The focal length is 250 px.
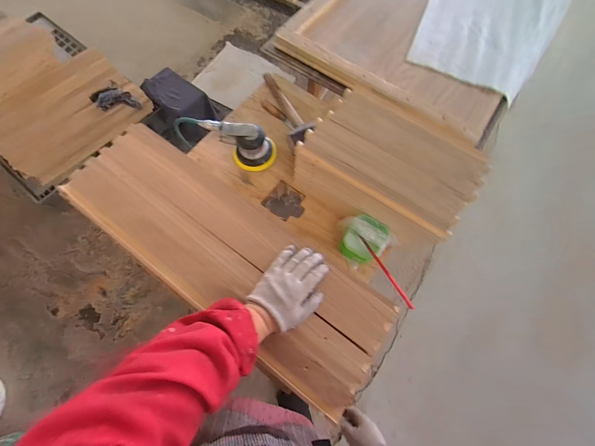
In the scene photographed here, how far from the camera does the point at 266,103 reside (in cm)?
76.9

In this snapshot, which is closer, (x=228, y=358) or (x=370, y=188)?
(x=228, y=358)

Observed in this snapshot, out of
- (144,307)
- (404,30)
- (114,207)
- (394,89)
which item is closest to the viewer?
(114,207)

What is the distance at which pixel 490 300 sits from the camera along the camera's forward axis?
1.191 metres

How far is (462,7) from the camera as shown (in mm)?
1014

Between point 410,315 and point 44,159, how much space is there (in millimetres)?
2149

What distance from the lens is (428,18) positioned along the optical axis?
35.93 inches

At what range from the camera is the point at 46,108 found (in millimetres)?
1387

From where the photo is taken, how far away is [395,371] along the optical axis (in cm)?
124.4

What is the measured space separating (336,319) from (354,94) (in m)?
0.502

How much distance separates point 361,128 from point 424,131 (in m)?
0.139

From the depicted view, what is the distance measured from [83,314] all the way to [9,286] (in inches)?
18.97

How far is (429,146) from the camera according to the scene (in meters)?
0.566

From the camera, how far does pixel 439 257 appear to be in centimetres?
140.3

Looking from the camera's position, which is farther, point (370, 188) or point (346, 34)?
point (346, 34)

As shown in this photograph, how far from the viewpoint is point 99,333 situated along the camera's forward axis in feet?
4.360

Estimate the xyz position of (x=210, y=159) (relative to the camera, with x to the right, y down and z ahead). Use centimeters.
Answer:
(-24.6, -18.1, 72.3)

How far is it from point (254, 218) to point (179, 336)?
26.4cm

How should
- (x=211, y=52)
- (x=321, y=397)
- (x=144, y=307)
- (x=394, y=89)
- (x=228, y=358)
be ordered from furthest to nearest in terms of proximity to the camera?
(x=211, y=52) > (x=144, y=307) > (x=394, y=89) > (x=321, y=397) > (x=228, y=358)

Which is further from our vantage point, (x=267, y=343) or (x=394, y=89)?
(x=394, y=89)

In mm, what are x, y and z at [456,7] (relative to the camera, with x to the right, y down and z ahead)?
(624, -842, 996)

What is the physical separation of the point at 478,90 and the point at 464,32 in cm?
28.0

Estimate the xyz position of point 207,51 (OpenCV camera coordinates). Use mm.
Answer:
(-767, -1466, 2179)
